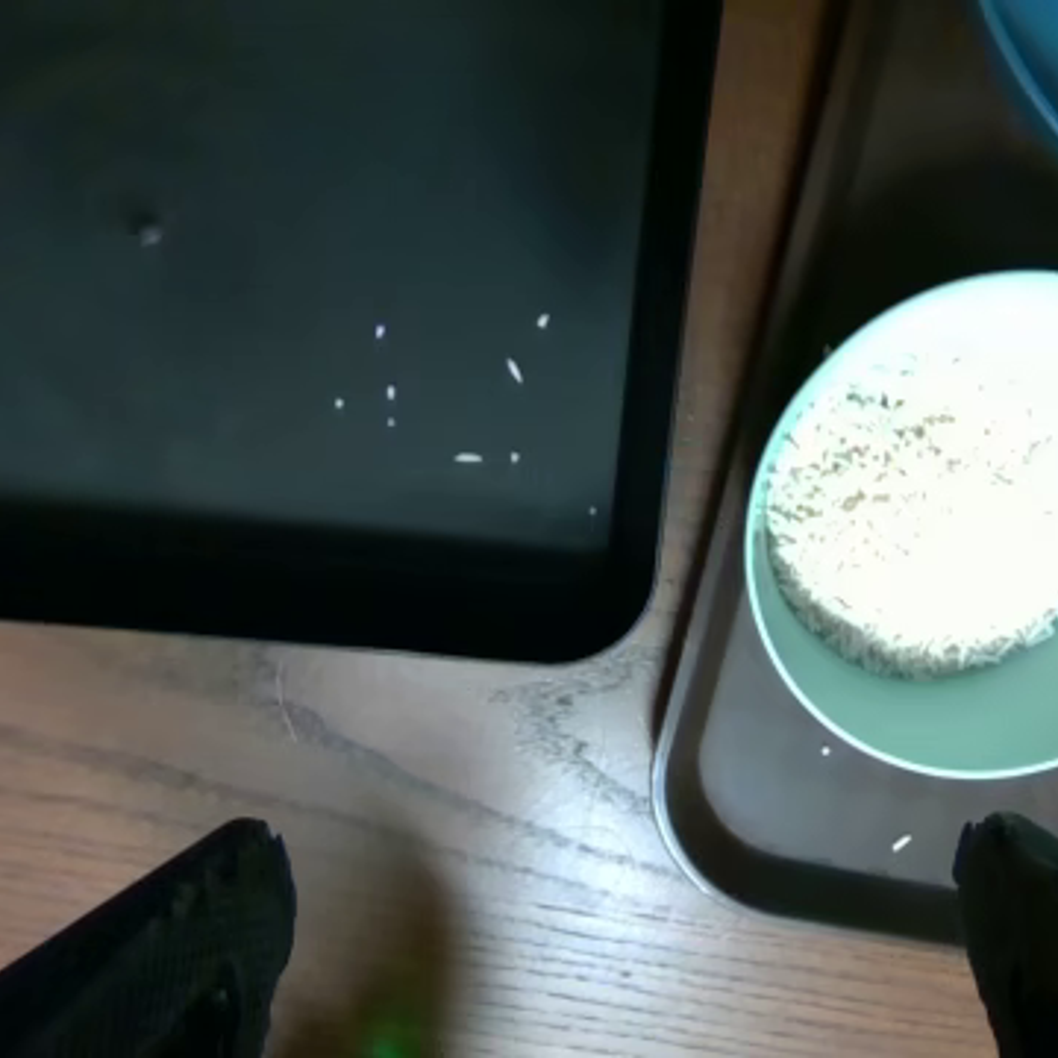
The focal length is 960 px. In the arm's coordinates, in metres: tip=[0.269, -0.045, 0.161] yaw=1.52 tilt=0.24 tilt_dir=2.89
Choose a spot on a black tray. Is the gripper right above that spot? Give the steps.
Black tray: pixel (63, 230)
Spot straight below the gripper: (582, 516)
Offset right in the image: about -0.131 m
Offset up in the image: about 0.072 m
Image right, in the arm's axes = (cos(yaw), sin(yaw)) = (cos(1.52), sin(1.52)) = (0.051, 0.999)
Image up, in the arm's axes = (-sin(yaw), cos(yaw)) = (-0.999, 0.051)
Move = offset right * image right + offset up * image up = -0.131 * (0.051, 0.999) + 0.072 * (-0.999, 0.051) = (-0.079, -0.127) m
Goal = tip + move = (0.269, -0.045) + (-0.079, -0.127) = (0.190, -0.172) m
Length of the move = sqrt((-0.079)^2 + (-0.127)^2) = 0.150 m
Lined up (within 0.02 m)? 0.150 >= 0.02, so no
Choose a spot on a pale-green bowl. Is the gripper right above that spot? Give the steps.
Pale-green bowl: pixel (997, 721)
Spot straight below the gripper: (582, 516)
Offset right in the image: about 0.108 m
Offset up in the image: about -0.048 m
Image right, in the arm's axes = (cos(yaw), sin(yaw)) = (cos(1.52), sin(1.52)) = (0.051, 0.999)
Image up, in the arm's axes = (-sin(yaw), cos(yaw)) = (-0.999, 0.051)
Move = offset right * image right + offset up * image up = 0.108 * (0.051, 0.999) + (-0.048) * (-0.999, 0.051) = (0.053, 0.105) m
Goal = tip + move = (0.269, -0.045) + (0.053, 0.105) = (0.322, 0.060) m
Length of the move = sqrt(0.053^2 + 0.105^2) = 0.118 m
Lined up (within 0.02 m)? 0.118 >= 0.02, so no
